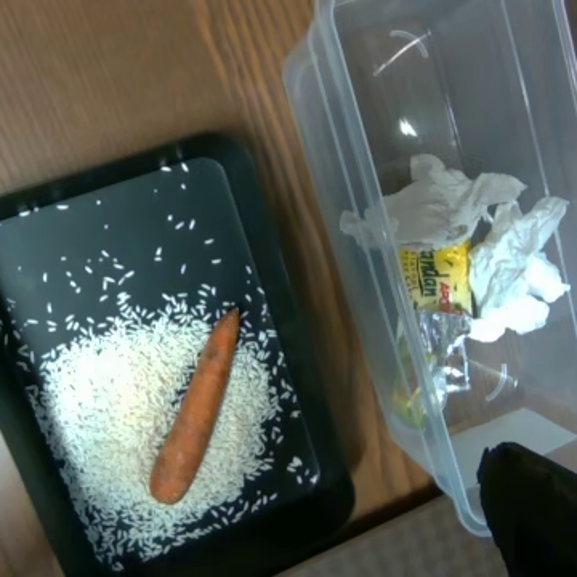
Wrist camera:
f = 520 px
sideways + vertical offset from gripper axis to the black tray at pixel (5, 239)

137 mm to the left, 40 mm down

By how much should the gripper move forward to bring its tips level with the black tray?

227 mm

